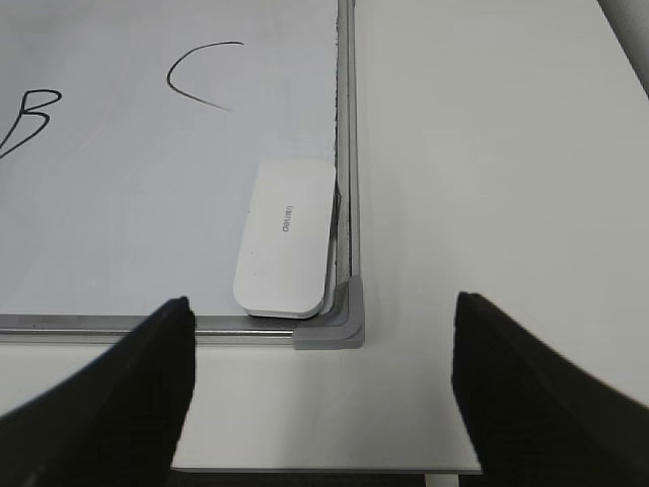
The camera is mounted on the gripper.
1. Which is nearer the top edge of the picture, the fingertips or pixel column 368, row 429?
the fingertips
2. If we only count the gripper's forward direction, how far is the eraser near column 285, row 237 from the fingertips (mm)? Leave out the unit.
203
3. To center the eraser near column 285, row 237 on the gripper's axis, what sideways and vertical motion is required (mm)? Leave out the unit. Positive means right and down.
(-21, 74)
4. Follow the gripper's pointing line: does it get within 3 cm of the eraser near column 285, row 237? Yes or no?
no
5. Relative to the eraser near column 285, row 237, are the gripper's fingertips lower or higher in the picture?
lower
